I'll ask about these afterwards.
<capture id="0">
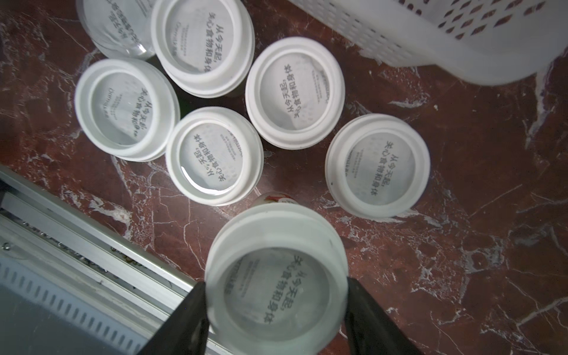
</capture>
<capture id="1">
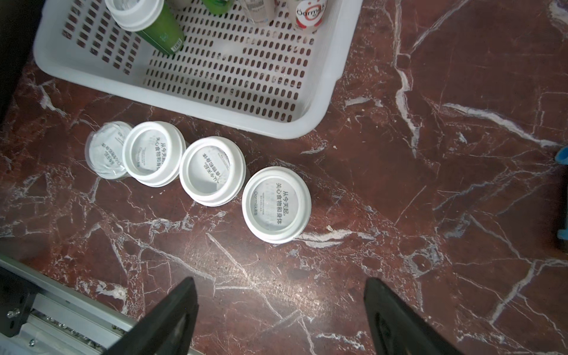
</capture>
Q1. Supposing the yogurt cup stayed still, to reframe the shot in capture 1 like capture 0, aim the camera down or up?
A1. Down.

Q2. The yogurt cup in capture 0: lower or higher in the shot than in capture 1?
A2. Higher.

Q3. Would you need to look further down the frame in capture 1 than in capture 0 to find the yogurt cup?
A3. Yes.

